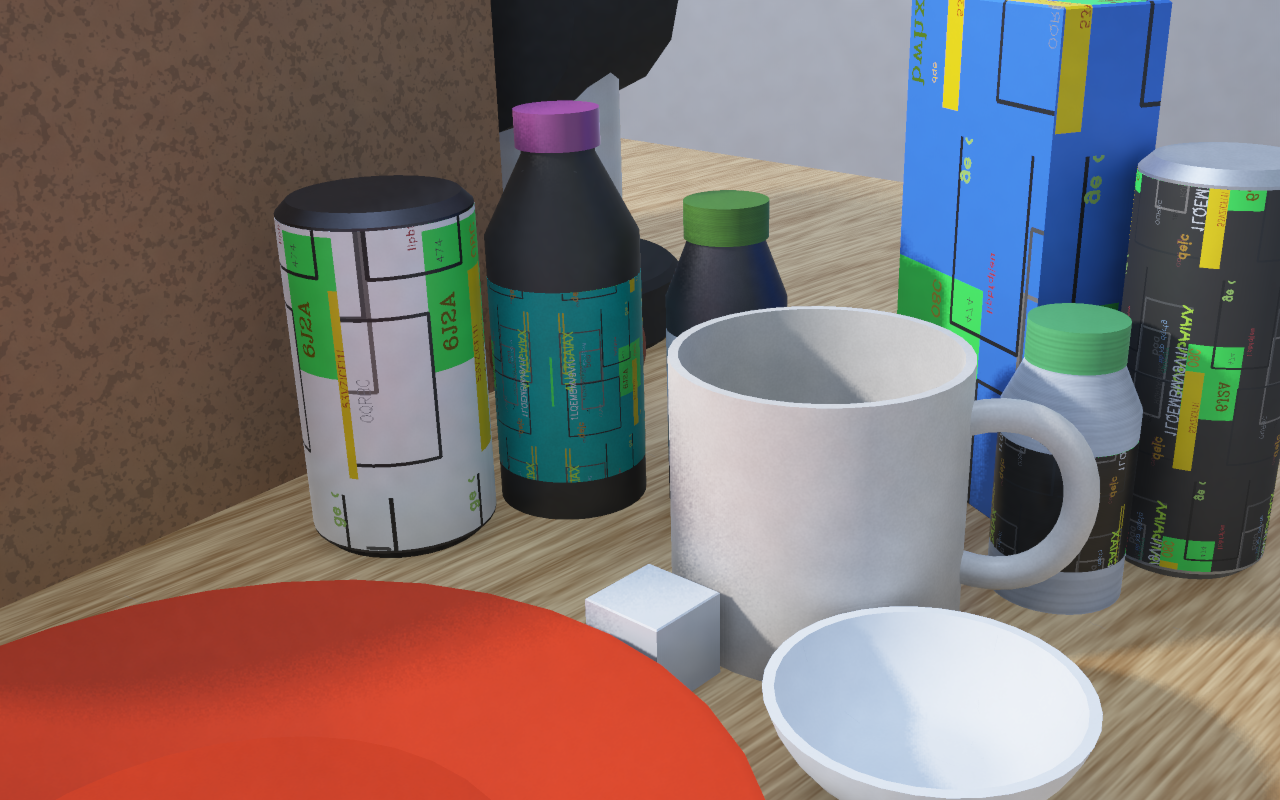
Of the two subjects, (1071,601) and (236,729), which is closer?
(236,729)

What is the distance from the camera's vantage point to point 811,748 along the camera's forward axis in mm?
306

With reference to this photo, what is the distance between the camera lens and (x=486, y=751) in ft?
1.113

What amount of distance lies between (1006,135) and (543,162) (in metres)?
0.154

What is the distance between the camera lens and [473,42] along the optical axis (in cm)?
54.8

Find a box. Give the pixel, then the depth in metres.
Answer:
(1022, 169), 0.420 metres

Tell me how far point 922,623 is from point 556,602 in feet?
0.400

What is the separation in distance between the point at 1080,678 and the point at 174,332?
12.56 inches

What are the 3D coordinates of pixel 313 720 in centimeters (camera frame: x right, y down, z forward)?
(-8.9, 8.7, 35.6)

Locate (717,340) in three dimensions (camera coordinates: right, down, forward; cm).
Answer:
(2.5, -1.9, 41.5)

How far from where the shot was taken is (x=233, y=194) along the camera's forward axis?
0.469 metres

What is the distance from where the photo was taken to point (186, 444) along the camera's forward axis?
474 millimetres

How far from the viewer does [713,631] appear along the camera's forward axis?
374 millimetres

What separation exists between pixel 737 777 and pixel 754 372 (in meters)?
0.158

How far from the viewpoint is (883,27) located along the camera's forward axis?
278.1cm

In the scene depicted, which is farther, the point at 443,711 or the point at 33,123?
the point at 33,123

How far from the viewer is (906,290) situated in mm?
499

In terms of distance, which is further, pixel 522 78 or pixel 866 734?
pixel 522 78

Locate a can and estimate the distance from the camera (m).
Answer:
[389, 361], 0.424 m
